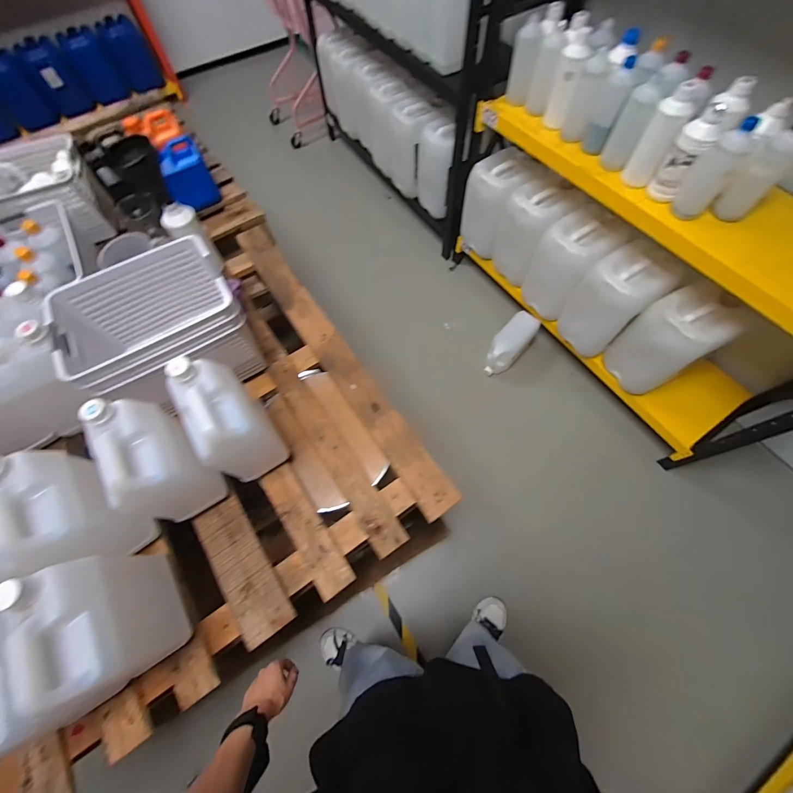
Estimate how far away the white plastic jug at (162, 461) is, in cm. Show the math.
Opposite edges: (89, 399), (188, 519)
Real size ~ 31.9 cm
Apparent size = sqrt((188 - 89)**2 + (519 - 399)**2) = 156 px
Focal length ~ 340 px
Distance from the camera = focal length * real size / apparent size = 340 * 31.9 / 156 = 69.5 cm
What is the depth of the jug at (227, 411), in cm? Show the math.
Opposite edges: (181, 356), (255, 480)
Real size ~ 31.6 cm
Apparent size = sqrt((255 - 181)**2 + (480 - 356)**2) = 144 px
Distance from the camera = focal length * real size / apparent size = 340 * 31.6 / 144 = 74.6 cm
